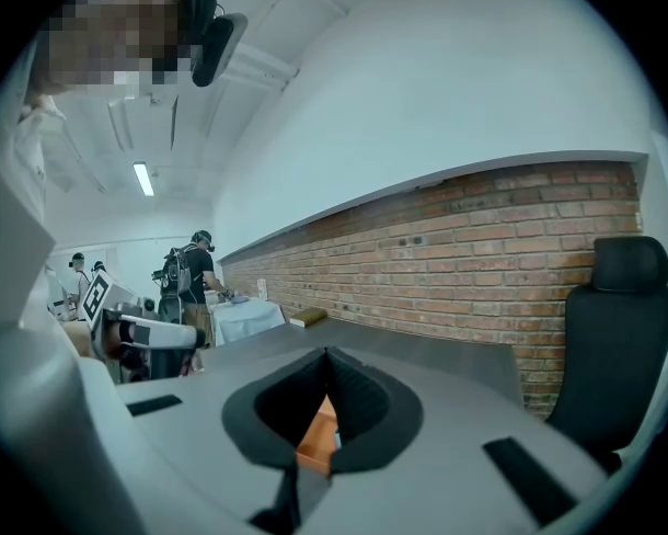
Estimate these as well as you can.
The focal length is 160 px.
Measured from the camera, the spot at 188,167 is 82 inches away.
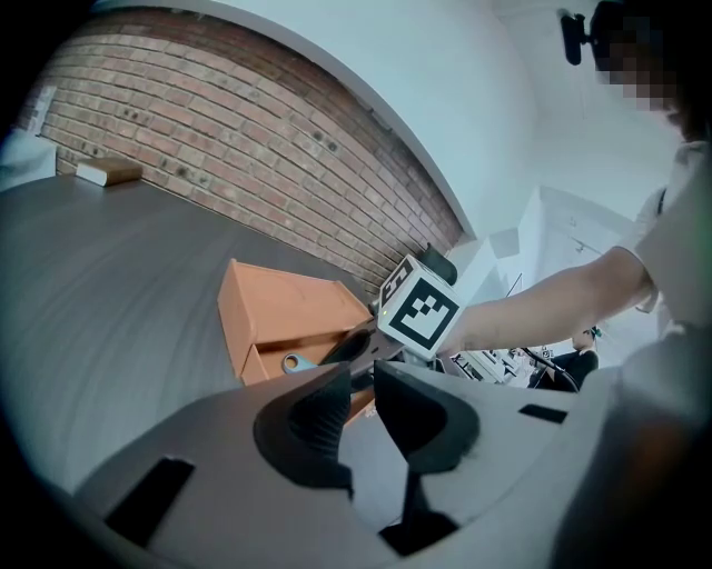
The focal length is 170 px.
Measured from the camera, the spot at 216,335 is 7 inches away.
